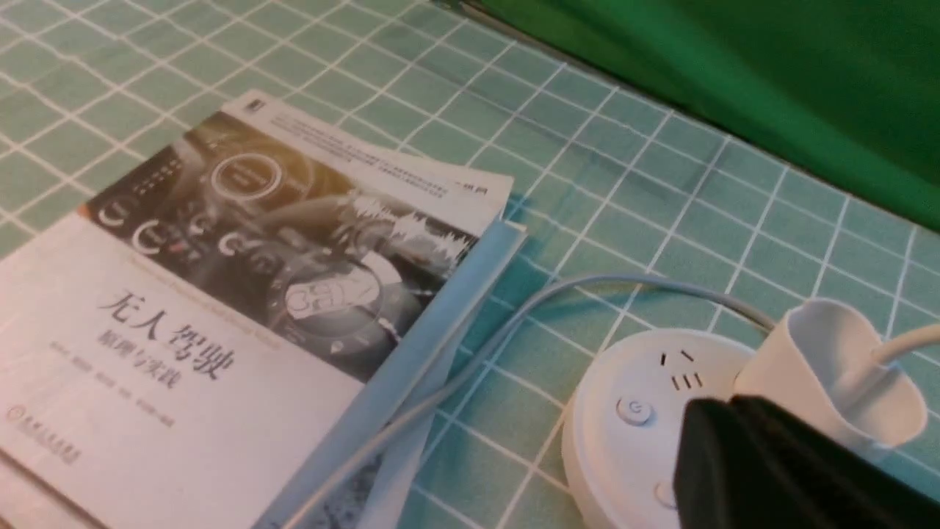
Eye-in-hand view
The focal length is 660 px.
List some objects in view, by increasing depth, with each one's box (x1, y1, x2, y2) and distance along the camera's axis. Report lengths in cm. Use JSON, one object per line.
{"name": "white plastic cup", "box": [734, 298, 928, 461], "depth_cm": 30.3}
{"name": "white round plastic device", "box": [563, 329, 753, 529], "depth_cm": 31.2}
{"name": "book", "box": [0, 91, 524, 529], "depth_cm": 31.6}
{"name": "green cloth", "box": [479, 0, 940, 231], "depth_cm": 46.1}

